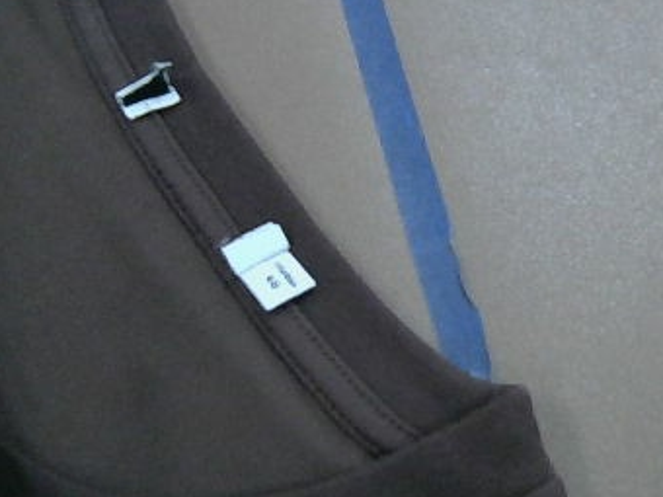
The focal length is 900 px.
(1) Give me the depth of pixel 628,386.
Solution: ~6.9 in.
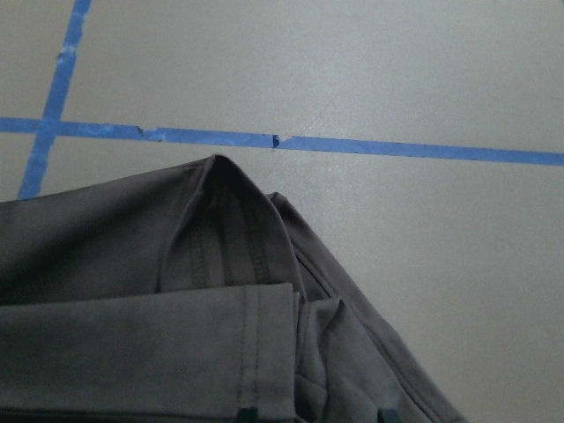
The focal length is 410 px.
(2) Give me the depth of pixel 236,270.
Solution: ~7.7 in.
